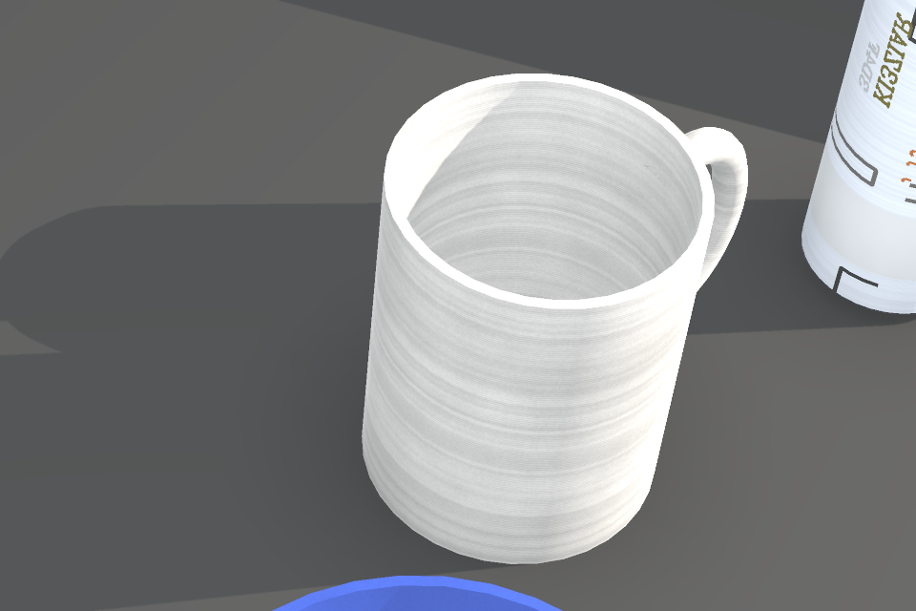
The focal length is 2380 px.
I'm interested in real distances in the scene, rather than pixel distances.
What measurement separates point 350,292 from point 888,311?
16.0 cm

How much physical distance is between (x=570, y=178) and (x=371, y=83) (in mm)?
139

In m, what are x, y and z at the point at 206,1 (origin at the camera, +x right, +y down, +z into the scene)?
(-0.083, -0.100, 0.783)

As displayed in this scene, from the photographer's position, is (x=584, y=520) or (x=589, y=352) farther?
(x=584, y=520)

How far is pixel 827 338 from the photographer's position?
70.5cm

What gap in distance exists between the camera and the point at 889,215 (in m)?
0.680

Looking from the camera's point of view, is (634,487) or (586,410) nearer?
(586,410)

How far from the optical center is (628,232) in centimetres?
64.4

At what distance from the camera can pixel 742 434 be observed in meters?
0.677

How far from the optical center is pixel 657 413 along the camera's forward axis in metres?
0.622

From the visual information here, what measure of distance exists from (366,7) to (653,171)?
0.642 feet

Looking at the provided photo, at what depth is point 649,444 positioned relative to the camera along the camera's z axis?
2.068ft

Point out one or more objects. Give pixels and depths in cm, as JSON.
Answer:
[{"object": "mug", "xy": [520, 377], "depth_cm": 58.4}]

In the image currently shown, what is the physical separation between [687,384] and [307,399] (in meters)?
0.110

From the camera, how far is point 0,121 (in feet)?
2.420

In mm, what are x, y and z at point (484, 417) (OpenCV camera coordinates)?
(7, 28, 598)

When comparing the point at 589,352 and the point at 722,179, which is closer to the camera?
the point at 589,352

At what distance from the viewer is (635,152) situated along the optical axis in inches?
24.57
